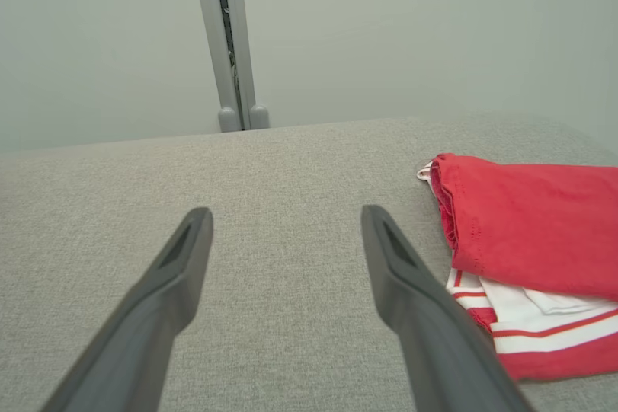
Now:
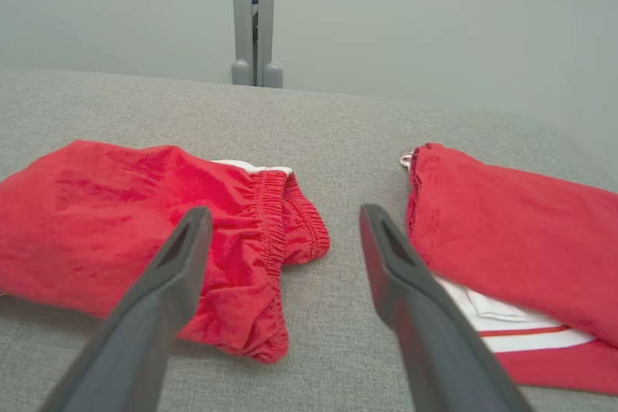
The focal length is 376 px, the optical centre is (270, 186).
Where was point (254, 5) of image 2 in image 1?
[230, 53]
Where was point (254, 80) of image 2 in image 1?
[241, 125]
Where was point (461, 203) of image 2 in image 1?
[493, 206]
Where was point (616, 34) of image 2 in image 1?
[573, 21]
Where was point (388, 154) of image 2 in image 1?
[403, 171]
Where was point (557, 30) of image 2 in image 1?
[519, 26]
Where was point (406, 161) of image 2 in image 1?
[424, 175]
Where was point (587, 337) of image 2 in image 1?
out of view
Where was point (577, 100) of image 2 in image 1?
[552, 87]
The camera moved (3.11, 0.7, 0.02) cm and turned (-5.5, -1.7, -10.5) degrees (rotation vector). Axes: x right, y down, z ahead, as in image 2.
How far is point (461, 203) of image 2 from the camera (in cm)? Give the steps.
In image 1: (493, 206)
Lens distortion: small
Without the rotation = (493, 206) rotated by (5.5, 1.7, 10.5) degrees = (503, 212)
Shift in x = 503 − 461 = 42 px
Pixels from centre = 503 − 270 = 233 px
Depth = (focal length × move right − pixels from centre × move ahead) ÷ shift = (376 × 3.11 − 233 × 0.02) ÷ 42 = (1169.36 − 4.66) ÷ 42 = 1164.7 ÷ 42 = 27.7 cm
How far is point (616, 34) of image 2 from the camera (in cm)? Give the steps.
In image 1: (573, 21)
Lens distortion: too large to triangulate
Estimated depth ≈ 65.2 cm
